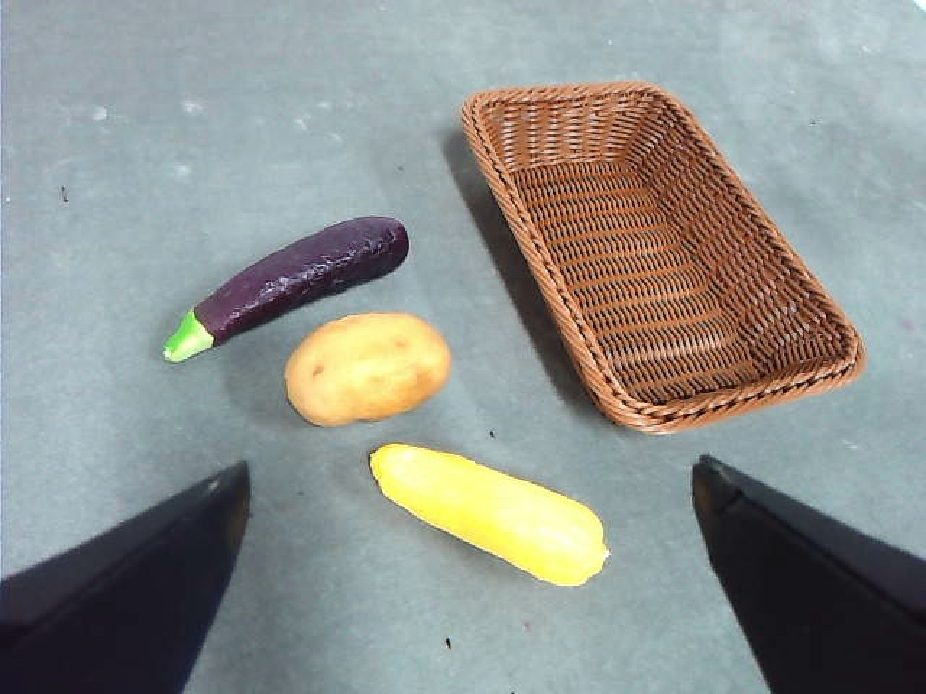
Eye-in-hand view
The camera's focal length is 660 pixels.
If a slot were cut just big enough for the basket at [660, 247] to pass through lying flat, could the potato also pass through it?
Yes.

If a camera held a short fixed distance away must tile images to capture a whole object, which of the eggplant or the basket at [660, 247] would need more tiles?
The basket.

